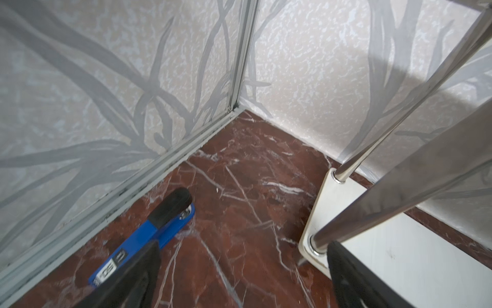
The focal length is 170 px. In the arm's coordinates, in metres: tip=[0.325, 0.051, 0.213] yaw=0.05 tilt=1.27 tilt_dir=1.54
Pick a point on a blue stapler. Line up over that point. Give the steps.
Blue stapler: at (149, 234)
Where the gripper would land: (204, 305)
Offset right in the picture ≈ -0.088 m
Offset up in the picture ≈ 0.062 m
Picture right, in the arm's axes = (cos(yaw), sin(yaw)) = (cos(0.05), sin(0.05)) = (0.999, 0.050)
Picture up, in the arm's axes = (-sin(yaw), cos(yaw)) = (-0.050, 0.999)
Move = offset right * picture right + offset up * picture up = -0.088 * (0.999, 0.050) + 0.062 * (-0.050, 0.999) = (-0.091, 0.058) m
New position = tip + move = (0.325, 0.051) + (-0.091, 0.058) = (0.234, 0.109) m
Length of the move = sqrt((-0.091)^2 + 0.058^2) = 0.108 m
Lined up before moving (within 0.02 m)? 0.108 >= 0.02, so no
